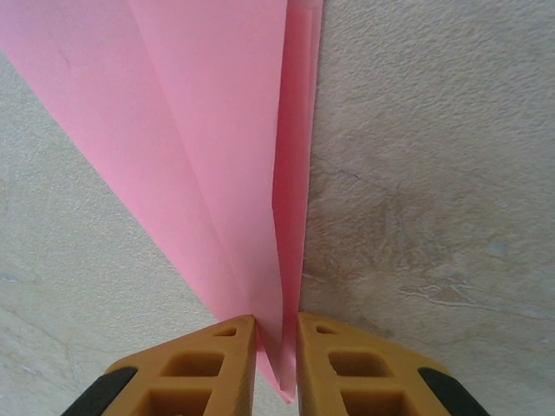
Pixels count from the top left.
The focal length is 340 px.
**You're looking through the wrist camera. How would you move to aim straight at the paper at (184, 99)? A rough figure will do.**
left: 2cm, then up: 6cm

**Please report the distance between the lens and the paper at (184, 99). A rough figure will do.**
8cm

